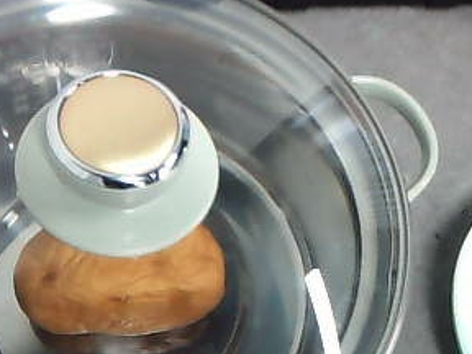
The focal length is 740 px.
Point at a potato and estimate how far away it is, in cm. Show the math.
Position in the image: (74, 292)
Opposite edges: (15, 285), (223, 279)
Size in pixels = √((223 - 15)² + (285 - 279)²) = 208 px
Physical size ≈ 9.3 cm
Distance from the camera = focal length × physical size / size in pixels = 740 × 9.3 / 208 = 33.1 cm
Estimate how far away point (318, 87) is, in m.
0.351
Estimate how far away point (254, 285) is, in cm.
40.9
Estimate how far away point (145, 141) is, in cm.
24.4
